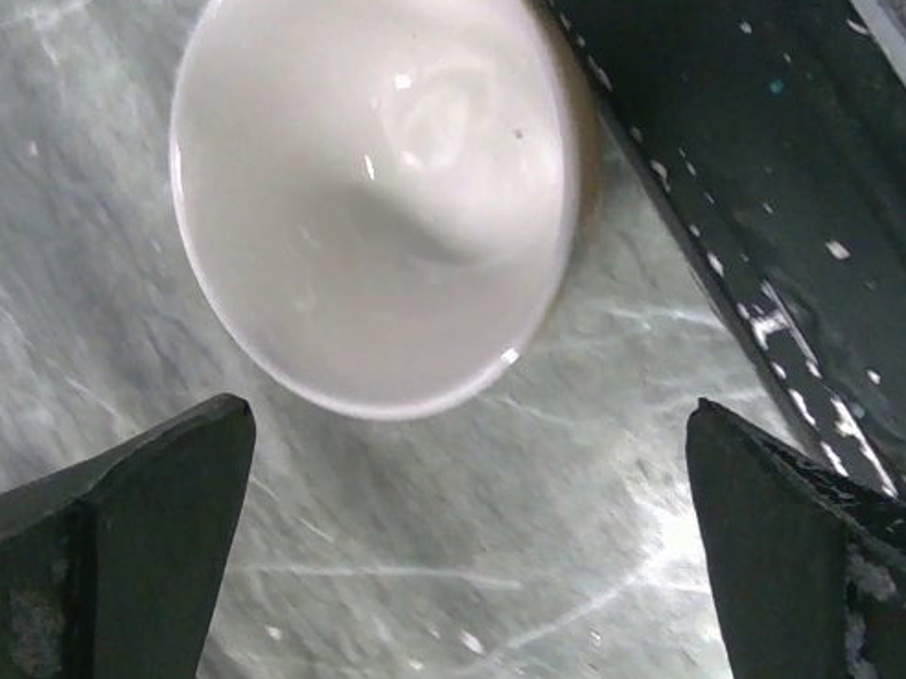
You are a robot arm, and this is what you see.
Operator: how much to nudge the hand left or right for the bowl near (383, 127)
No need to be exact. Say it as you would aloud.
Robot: left by three centimetres
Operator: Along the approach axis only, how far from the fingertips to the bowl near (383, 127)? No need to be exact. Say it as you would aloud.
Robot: eleven centimetres
